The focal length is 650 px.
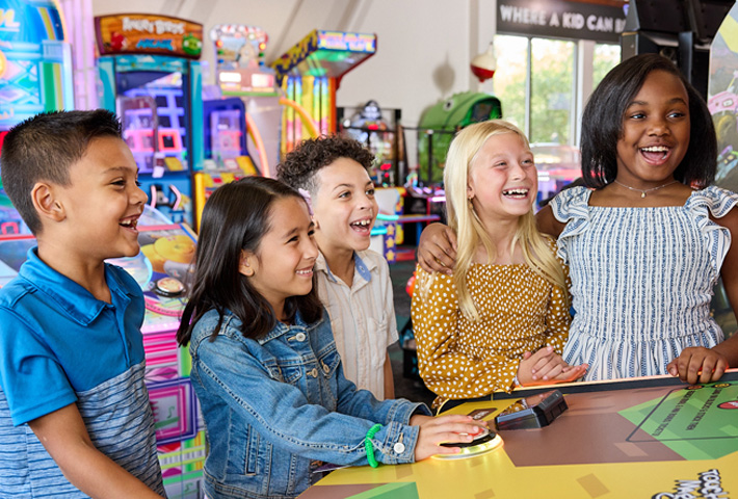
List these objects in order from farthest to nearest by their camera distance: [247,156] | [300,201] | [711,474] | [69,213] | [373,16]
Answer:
[373,16] > [247,156] > [300,201] > [69,213] > [711,474]

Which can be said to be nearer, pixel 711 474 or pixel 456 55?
pixel 711 474

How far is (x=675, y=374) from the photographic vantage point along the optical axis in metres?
1.27

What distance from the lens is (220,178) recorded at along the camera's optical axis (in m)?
4.77

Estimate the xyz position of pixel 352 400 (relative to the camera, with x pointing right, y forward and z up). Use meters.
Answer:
(-0.03, 1.31, -0.31)

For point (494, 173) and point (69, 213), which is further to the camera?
point (494, 173)

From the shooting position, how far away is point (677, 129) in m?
1.44

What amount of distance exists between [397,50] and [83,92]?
672 centimetres

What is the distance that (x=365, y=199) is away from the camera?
1589 millimetres

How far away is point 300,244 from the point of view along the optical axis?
1276 millimetres

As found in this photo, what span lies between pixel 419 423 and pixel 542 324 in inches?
19.6

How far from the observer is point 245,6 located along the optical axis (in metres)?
7.43

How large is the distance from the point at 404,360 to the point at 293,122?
3.65 metres

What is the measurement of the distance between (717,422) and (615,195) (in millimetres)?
653

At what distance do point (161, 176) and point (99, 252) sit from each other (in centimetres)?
336

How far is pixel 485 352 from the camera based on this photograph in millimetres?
1477

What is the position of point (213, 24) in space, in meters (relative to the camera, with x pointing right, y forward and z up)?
(-1.74, 7.23, 2.51)

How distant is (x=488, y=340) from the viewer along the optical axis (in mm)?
1493

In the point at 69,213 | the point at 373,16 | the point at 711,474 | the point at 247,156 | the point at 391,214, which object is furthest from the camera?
the point at 373,16

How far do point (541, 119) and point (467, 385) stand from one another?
31.7 ft

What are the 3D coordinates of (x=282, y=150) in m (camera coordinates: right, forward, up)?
(-0.84, 6.29, 0.96)

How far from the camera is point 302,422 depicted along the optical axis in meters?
1.06

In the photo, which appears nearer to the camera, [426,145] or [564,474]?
[564,474]
